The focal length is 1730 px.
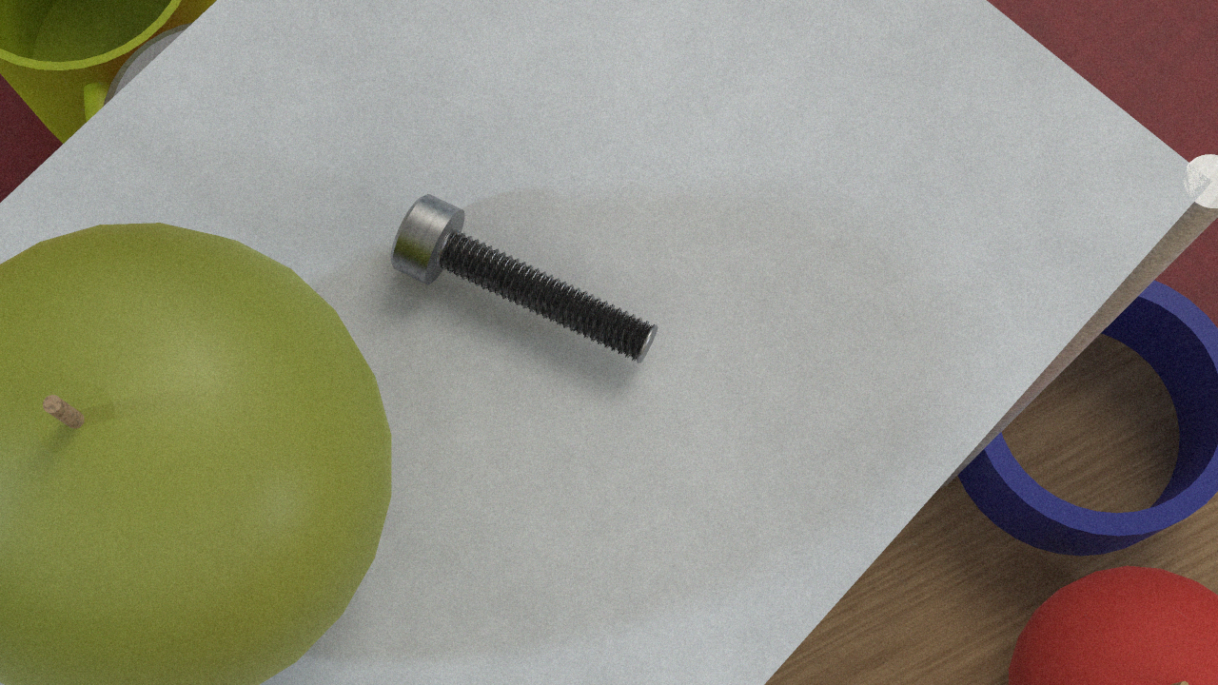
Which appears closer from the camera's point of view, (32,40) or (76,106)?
(76,106)

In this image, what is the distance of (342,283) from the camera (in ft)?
1.057

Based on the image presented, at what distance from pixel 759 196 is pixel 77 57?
41.4cm

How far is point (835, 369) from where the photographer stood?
12.47 inches

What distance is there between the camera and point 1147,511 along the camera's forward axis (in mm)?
564

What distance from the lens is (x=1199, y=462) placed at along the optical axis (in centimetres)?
58.3

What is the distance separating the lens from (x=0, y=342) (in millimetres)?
248

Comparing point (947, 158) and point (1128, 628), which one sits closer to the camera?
point (947, 158)

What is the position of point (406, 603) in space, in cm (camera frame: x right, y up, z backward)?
(-3.6, -4.6, -30.7)

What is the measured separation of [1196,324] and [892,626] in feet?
0.479

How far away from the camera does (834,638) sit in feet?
1.976

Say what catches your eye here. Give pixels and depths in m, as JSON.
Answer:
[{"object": "bolt", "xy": [491, 269], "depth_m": 0.312}]

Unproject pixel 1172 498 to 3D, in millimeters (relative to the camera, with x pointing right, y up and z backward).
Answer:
(186, -51, -570)

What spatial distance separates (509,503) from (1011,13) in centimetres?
42.2

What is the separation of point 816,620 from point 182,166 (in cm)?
14.6

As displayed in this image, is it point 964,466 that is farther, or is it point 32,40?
point 32,40

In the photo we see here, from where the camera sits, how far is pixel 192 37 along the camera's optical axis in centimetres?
33.5

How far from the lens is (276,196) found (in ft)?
1.072
